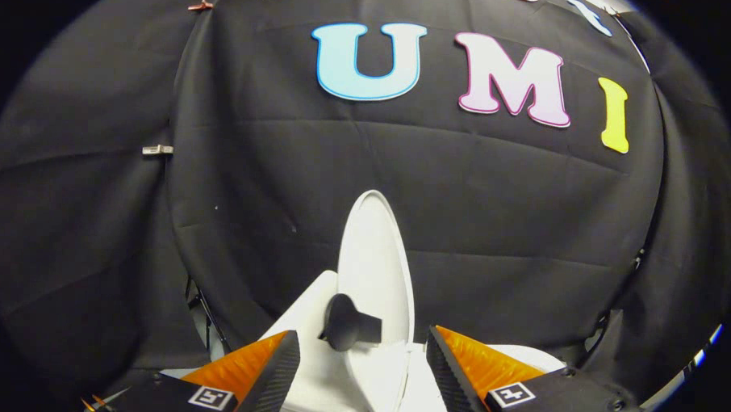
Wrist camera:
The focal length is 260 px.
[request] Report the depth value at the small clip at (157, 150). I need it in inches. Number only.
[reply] 24.7
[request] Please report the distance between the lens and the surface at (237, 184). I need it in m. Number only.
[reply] 0.746
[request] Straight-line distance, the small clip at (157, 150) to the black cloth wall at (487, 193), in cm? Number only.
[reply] 100.3
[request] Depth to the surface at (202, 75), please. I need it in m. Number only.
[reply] 0.652
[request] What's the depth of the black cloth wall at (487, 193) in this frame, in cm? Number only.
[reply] 67.7
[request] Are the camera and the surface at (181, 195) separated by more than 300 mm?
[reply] yes
